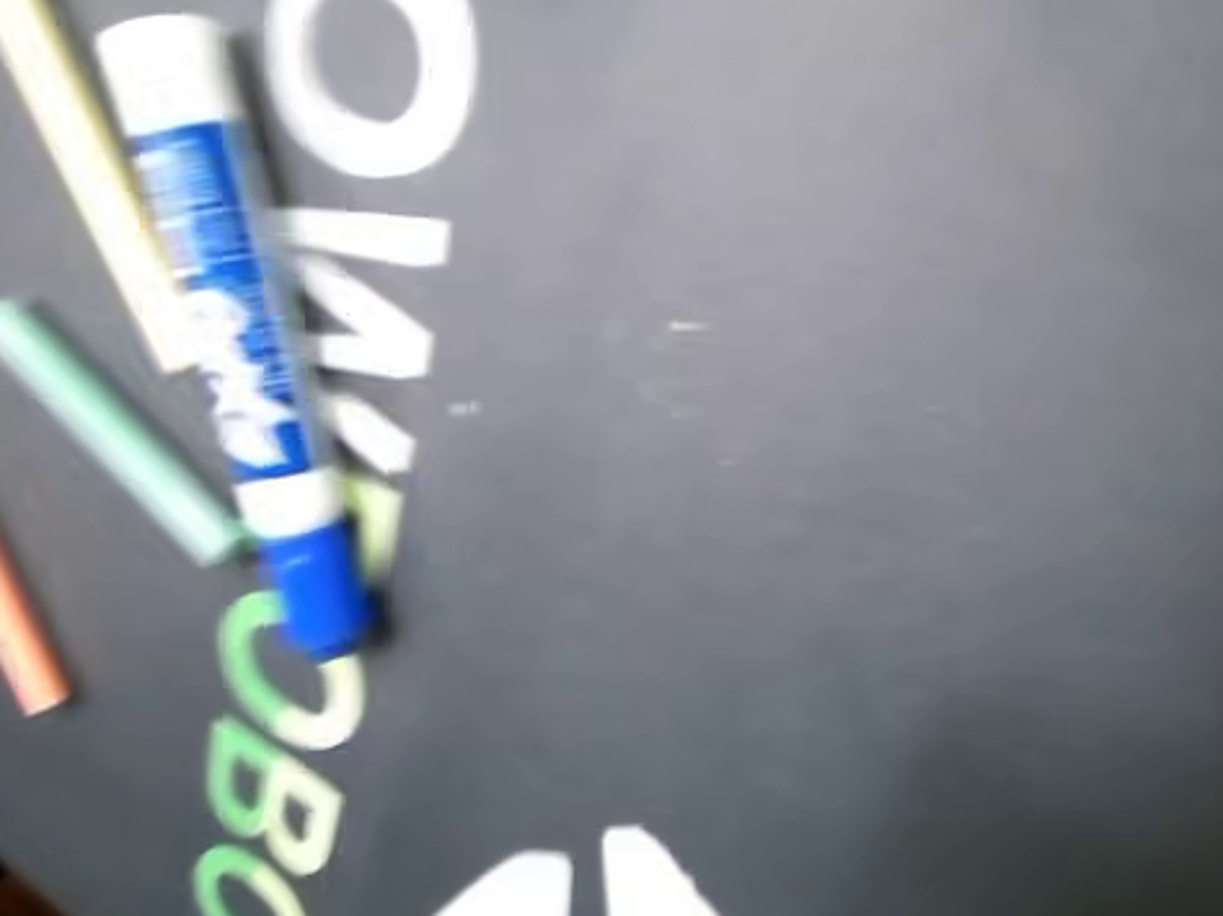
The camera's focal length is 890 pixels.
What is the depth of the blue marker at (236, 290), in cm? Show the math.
Real size: about 11.8 cm
Edge pixels: (152, 19), (348, 649)
Size in pixels = sqrt((348 - 152)^2 + (649 - 19)^2) = 660 px
Distance from the camera = focal length * real size / size in pixels = 890 * 11.8 / 660 = 15.9 cm
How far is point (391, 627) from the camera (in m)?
0.188
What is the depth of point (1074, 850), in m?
0.137
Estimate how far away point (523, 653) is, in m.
0.174
